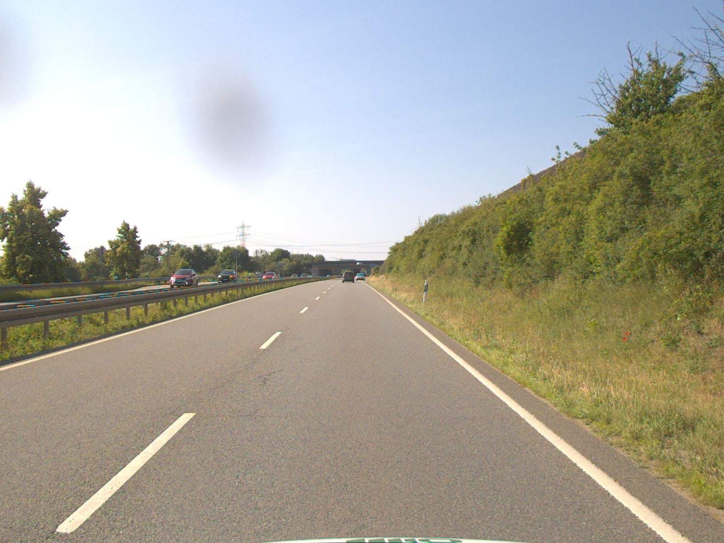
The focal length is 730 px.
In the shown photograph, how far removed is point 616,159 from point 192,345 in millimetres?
13952

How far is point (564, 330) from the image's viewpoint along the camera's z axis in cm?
1690

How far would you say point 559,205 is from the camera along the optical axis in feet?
78.8

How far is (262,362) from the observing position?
12.0 meters

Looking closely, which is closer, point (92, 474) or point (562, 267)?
point (92, 474)

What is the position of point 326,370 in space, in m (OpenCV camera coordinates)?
(-0.54, 1.44, 11.07)

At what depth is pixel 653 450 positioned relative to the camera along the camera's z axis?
19.7 feet

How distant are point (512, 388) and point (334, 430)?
10.8ft

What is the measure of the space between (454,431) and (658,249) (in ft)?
28.0

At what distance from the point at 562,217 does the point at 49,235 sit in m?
40.3

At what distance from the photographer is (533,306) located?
72.4 feet

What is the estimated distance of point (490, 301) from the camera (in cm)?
2944

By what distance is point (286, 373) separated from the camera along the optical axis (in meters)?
10.6

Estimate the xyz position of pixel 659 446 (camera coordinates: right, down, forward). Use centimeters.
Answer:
(244, 137, 600)

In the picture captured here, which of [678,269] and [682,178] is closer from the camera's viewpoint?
[678,269]

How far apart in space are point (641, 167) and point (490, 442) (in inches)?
551

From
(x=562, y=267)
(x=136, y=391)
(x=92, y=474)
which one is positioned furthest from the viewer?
(x=562, y=267)

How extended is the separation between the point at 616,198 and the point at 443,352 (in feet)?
27.6

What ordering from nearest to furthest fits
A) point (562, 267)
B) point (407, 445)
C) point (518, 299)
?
point (407, 445) < point (562, 267) < point (518, 299)

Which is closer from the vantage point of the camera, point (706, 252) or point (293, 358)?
point (293, 358)

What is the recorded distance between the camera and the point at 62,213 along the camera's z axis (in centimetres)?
5338

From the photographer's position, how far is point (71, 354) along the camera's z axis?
13.4 metres

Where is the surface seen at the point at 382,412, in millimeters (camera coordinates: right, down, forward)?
(221, 1445, 7864)
